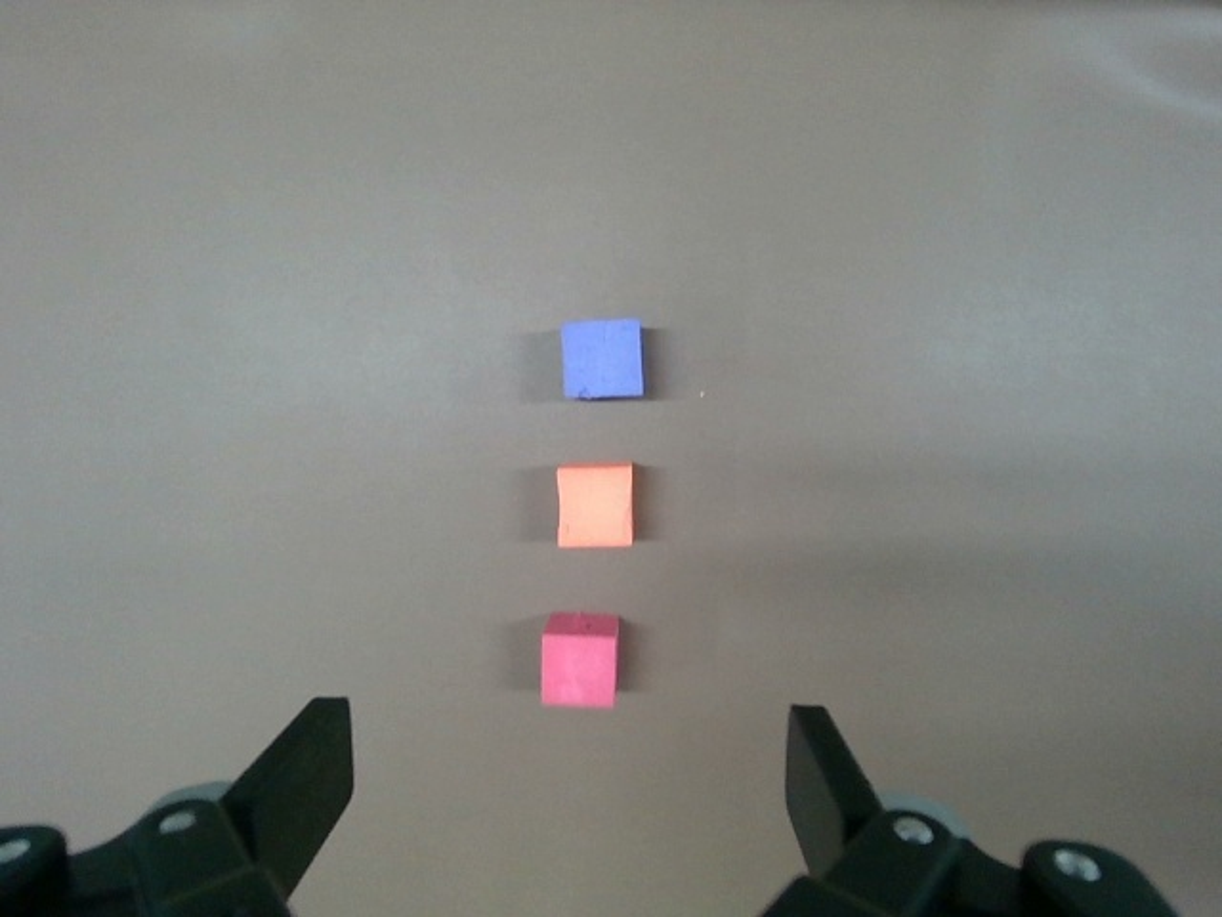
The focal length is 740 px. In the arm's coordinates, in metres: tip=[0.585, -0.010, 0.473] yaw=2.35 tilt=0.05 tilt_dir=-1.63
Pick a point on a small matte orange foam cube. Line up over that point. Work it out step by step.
Small matte orange foam cube: at (596, 491)
Spot straight below the gripper: (622, 518)
Offset right in the image ≈ -0.019 m
Offset up in the image ≈ 0.020 m
Image right, in the arm's axes = (cos(yaw), sin(yaw)) = (cos(2.35), sin(2.35)) = (-0.703, 0.711)
Image up, in the arm's axes = (-sin(yaw), cos(yaw)) = (-0.711, -0.703)
Move = offset right × image right + offset up × image up = -0.019 × (-0.703, 0.711) + 0.020 × (-0.711, -0.703) = (-0.001, -0.028) m
Target = tip + move = (0.585, -0.010) + (-0.001, -0.028) = (0.584, -0.038) m
Distance to move = √((-0.001)² + (-0.028)²) = 0.028 m
Lined up before moving (within 0.02 m)? 0.028 ≥ 0.02, so no
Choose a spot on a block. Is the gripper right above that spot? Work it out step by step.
Block: at (579, 639)
Spot straight below the gripper: (622, 518)
Offset right in the image ≈ -0.037 m
Offset up in the image ≈ -0.099 m
Image right, in the arm's axes = (cos(yaw), sin(yaw)) = (cos(2.35), sin(2.35)) = (-0.703, 0.711)
Image up, in the arm's axes = (-sin(yaw), cos(yaw)) = (-0.711, -0.703)
Move = offset right × image right + offset up × image up = -0.037 × (-0.703, 0.711) + (-0.099) × (-0.711, -0.703) = (0.096, 0.043) m
Target = tip + move = (0.585, -0.010) + (0.096, 0.043) = (0.681, 0.033) m
Distance to move = √(0.096² + 0.043²) = 0.105 m
Lined up (within 0.02 m)? 0.105 ≥ 0.02, so no
